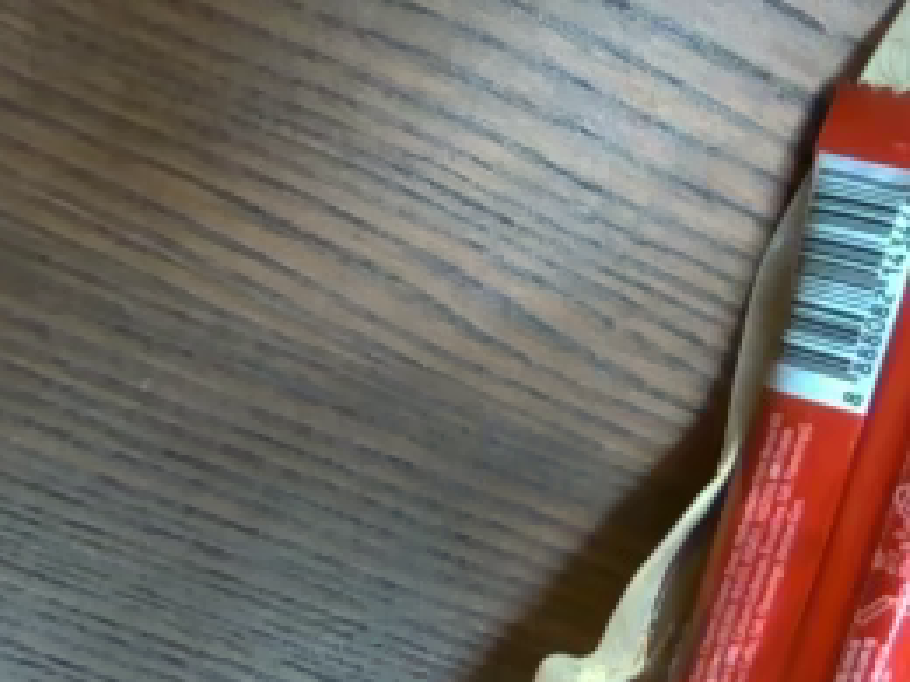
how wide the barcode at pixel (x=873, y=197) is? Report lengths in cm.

around 1.3 centimeters

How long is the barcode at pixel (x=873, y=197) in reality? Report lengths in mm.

around 32 millimeters

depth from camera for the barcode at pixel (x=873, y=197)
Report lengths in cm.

around 14.9 centimeters

